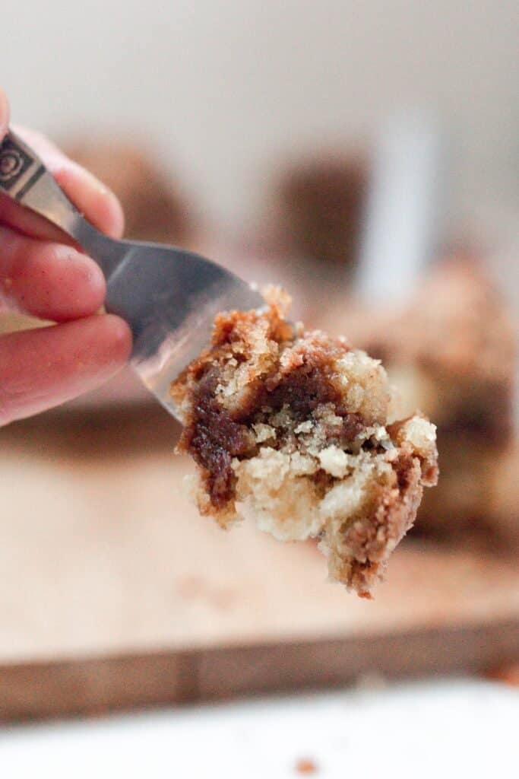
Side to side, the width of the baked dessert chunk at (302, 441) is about 3.7 centimetres.
